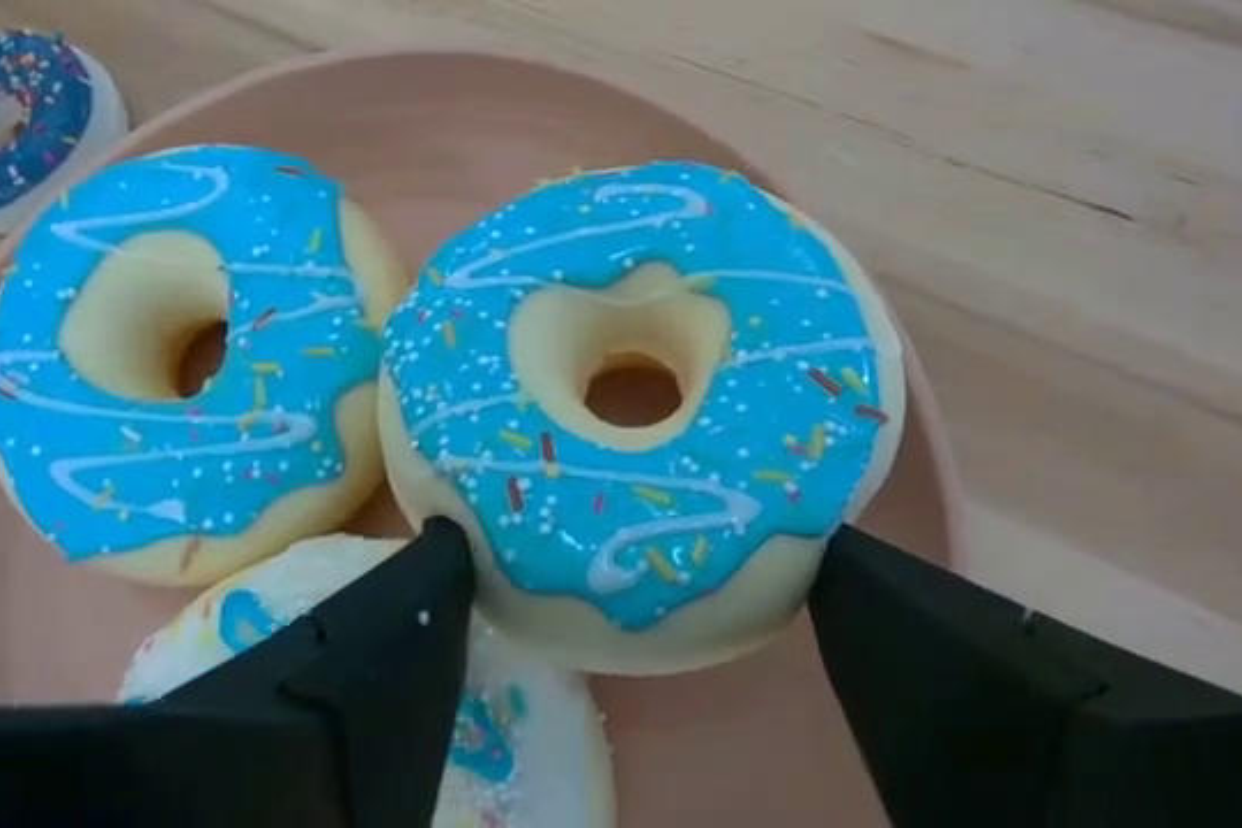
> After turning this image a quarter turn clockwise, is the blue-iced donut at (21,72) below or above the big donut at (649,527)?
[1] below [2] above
[2]
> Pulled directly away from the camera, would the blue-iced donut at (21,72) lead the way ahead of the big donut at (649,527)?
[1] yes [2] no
[1]
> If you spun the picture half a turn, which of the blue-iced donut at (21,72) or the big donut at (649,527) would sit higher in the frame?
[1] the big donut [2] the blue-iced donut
[1]
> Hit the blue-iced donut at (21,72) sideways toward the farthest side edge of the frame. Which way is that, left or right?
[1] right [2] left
[1]
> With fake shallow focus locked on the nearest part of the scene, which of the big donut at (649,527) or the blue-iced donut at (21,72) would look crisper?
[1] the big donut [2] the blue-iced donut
[1]
